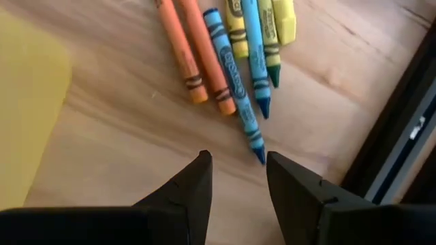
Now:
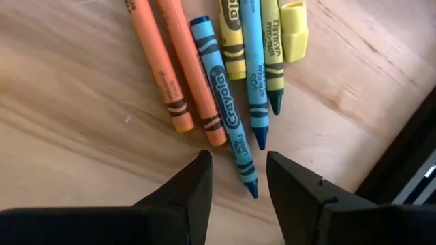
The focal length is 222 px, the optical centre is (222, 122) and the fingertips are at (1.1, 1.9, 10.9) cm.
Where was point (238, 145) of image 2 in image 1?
[246, 113]
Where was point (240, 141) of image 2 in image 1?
[247, 110]
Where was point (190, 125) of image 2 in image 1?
[204, 96]
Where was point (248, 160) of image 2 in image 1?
[255, 127]
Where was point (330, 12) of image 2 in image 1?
[312, 2]
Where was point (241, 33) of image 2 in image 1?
[243, 20]
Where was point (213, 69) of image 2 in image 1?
[222, 48]
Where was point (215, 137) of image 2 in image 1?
[226, 107]
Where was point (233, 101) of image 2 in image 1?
[239, 75]
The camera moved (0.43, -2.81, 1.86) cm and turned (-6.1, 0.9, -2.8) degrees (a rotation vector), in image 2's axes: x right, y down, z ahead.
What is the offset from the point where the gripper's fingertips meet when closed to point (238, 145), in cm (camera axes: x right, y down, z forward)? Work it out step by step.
Match in image 1: (246, 113)
Lens distortion: small
With the camera's turn undone = (246, 113) rotated by (6.1, -0.9, 2.8) degrees = (244, 90)
Shift in y = 90 - 145 = -55 px
Pixels from centre = 90 - 122 = -32 px
Depth = (focal length * move down - pixels from centre * move ahead) / shift = (222 * (-2.81) - (-32) * 1.86) / (-55) = (-623.82 - (-59.52)) / (-55) = -564.3 / (-55) = 10.3 cm
Right of the camera = (x - centre x) * depth / focal length = (238 - 222) * 10.3 / 222 = 0.7 cm
Down from the camera = (y - centre y) * depth / focal length = (145 - 122) * 10.3 / 222 = 1.1 cm
From the fingertips = (right, down, depth) - fingertips = (0.7, 1.1, 10.3) - (1.1, 1.9, 10.9) = (-0.4, -0.8, -0.6) cm
Would the fingertips close on that exact spot? yes
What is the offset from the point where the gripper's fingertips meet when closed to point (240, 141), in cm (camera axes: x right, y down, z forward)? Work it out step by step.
Match in image 1: (247, 110)
Lens distortion: small
With the camera's turn undone = (247, 110) rotated by (6.1, -0.9, 2.8) degrees = (245, 87)
Shift in y = 87 - 141 = -54 px
Pixels from centre = 87 - 122 = -35 px
Depth = (focal length * move down - pixels from centre * move ahead) / shift = (222 * (-2.81) - (-35) * 1.86) / (-54) = (-623.82 - (-65.1)) / (-54) = -558.72 / (-54) = 10.3 cm
Right of the camera = (x - centre x) * depth / focal length = (240 - 222) * 10.3 / 222 = 0.8 cm
Down from the camera = (y - centre y) * depth / focal length = (141 - 122) * 10.3 / 222 = 0.9 cm
From the fingertips = (right, down, depth) - fingertips = (0.8, 0.9, 10.3) - (1.1, 1.9, 10.9) = (-0.3, -1.0, -0.6) cm
Would the fingertips close on that exact spot? maybe
